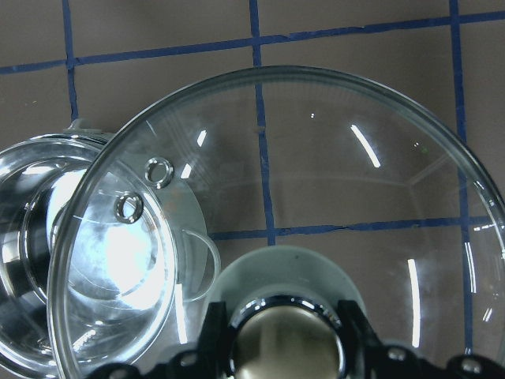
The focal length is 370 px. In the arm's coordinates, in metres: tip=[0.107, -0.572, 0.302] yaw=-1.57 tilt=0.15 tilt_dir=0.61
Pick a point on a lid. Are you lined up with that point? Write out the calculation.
Lid: pixel (319, 161)
Spot straight below the gripper: (281, 321)
Offset right in the picture ~ 0.042 m
Offset up in the picture ~ 0.093 m
Picture right, in the arm's axes = (cos(yaw), sin(yaw)) = (cos(-1.57), sin(-1.57)) = (0.001, -1.000)
Picture up, in the arm's axes = (-sin(yaw), cos(yaw)) = (1.000, 0.001)
Move = offset right * picture right + offset up * picture up = 0.042 * (0.001, -1.000) + 0.093 * (1.000, 0.001) = (0.093, -0.042) m
New position = tip + move = (0.107, -0.572) + (0.093, -0.042) = (0.200, -0.614) m
Length of the move = sqrt(0.093**2 + (-0.042)**2) = 0.102 m
Lined up (within 0.02 m)? 0.102 >= 0.02, so no
